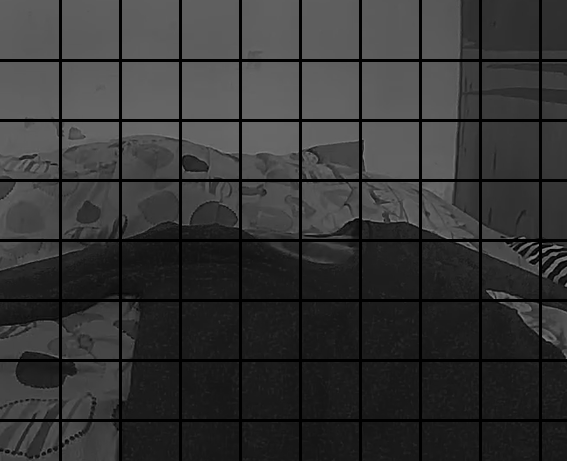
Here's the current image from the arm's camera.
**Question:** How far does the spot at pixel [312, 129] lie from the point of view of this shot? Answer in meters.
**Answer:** around 1.83 m

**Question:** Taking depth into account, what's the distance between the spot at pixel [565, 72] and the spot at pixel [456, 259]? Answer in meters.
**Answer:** around 0.83 m

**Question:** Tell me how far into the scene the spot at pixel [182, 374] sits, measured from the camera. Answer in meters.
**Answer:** around 0.44 m

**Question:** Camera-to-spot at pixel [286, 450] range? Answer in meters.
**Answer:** around 0.35 m

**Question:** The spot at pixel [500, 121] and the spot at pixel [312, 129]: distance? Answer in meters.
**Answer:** around 0.52 m

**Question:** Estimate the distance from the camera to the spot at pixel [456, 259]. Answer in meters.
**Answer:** around 0.79 m

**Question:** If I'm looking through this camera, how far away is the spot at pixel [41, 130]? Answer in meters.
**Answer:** around 1.67 m

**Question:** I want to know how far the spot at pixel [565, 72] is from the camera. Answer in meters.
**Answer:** around 1.37 m

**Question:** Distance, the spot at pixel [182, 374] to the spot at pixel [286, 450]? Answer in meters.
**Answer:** around 0.12 m

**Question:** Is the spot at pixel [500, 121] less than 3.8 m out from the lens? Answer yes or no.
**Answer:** yes

